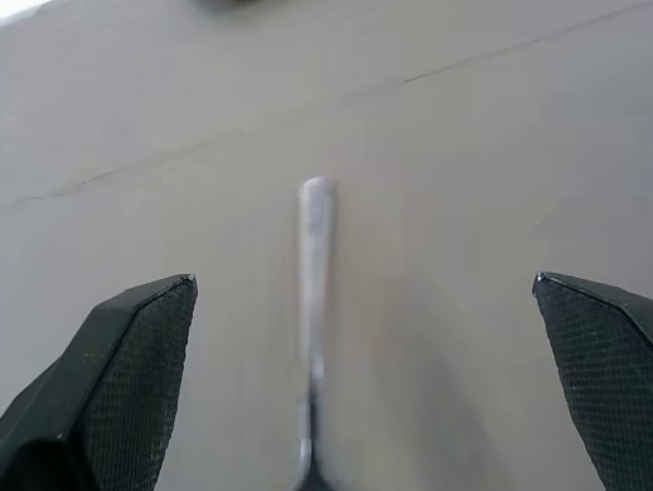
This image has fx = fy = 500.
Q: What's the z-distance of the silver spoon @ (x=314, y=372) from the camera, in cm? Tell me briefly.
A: It's roughly 14.5cm from the lens.
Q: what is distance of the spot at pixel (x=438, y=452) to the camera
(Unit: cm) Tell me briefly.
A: The spot at pixel (x=438, y=452) sits about 12.2cm away.
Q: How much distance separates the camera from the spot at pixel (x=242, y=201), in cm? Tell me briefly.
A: 21.4cm.
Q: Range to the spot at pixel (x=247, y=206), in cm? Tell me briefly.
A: Estimated at 21.0cm.
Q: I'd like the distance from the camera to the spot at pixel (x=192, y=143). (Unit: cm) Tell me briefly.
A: Estimated at 25.9cm.
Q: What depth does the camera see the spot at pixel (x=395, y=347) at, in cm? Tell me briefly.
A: Around 14.5cm.
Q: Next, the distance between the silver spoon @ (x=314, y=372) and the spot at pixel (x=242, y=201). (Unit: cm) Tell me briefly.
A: Roughly 9.4cm.
